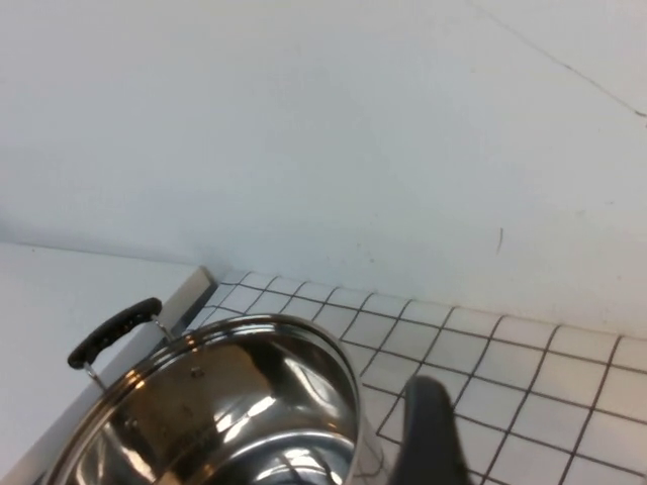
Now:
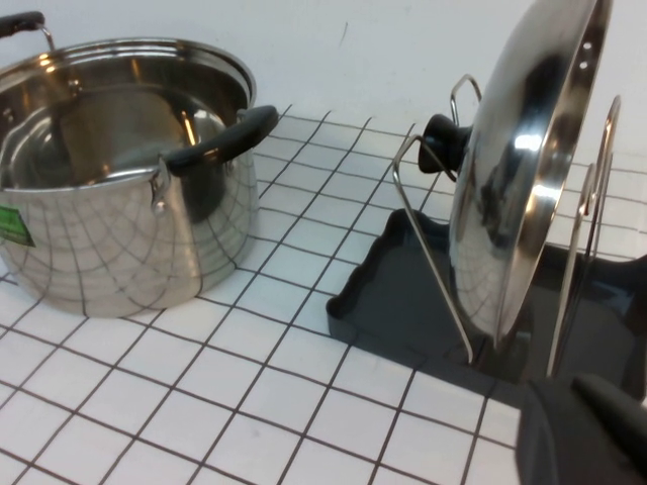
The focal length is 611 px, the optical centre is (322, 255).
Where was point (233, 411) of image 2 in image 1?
out of view
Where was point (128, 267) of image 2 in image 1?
out of view
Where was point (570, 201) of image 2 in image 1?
out of view
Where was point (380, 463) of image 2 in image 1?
out of view
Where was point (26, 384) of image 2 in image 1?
out of view
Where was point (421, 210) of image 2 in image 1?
out of view
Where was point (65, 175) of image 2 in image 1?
[197, 464]
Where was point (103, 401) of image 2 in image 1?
out of view
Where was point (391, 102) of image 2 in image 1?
[579, 309]
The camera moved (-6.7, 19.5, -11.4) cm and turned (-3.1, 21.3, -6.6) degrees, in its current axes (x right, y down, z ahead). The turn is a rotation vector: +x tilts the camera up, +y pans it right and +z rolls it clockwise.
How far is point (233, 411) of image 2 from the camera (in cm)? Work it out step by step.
Same point in image 1: out of view, so can't triangulate
Depth: about 40.4 cm
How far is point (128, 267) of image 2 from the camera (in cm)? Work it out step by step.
Same point in image 1: out of view, so can't triangulate
Depth: about 43.0 cm
